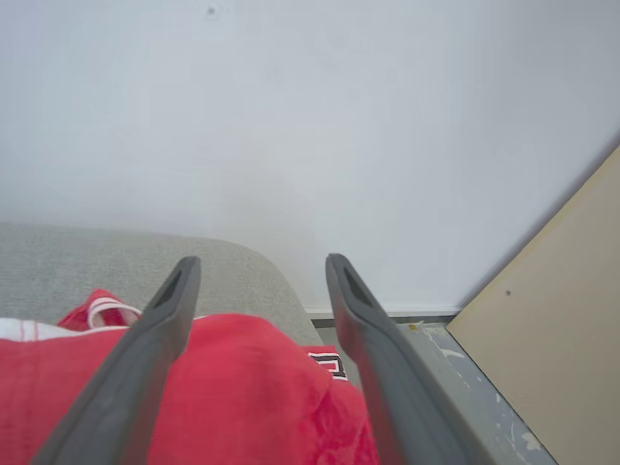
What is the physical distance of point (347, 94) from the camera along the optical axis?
0.466 m

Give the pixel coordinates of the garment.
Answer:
[248,387]

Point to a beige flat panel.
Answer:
(603, 290)

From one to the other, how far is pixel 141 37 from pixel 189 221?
234 millimetres

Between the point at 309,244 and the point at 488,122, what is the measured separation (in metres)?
0.381

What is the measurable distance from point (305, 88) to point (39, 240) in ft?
1.161

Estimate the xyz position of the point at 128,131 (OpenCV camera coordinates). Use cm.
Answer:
(-22.1, -12.4, 37.2)

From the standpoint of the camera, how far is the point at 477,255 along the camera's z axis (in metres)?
0.849

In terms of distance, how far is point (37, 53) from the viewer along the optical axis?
0.300 metres

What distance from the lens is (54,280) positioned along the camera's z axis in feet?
0.690

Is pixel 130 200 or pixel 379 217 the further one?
pixel 379 217

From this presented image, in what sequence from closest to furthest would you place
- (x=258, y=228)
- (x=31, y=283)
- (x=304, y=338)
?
(x=31, y=283) < (x=304, y=338) < (x=258, y=228)

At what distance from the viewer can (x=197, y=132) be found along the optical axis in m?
0.407

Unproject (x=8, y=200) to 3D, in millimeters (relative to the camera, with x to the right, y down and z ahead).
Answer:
(-373, -42, 351)

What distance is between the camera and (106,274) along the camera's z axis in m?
0.243

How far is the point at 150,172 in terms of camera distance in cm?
40.7

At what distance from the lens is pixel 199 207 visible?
46.2 centimetres

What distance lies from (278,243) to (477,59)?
41.7cm
